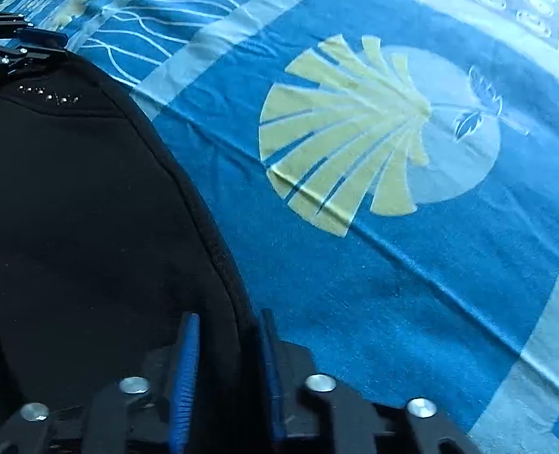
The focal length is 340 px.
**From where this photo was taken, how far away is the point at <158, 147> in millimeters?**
156 mm

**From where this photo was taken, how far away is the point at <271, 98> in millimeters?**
162 mm

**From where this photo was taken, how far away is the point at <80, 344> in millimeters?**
112 mm

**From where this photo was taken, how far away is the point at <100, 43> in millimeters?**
227 mm

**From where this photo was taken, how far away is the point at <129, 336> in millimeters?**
115 mm

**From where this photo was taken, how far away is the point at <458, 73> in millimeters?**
152 mm

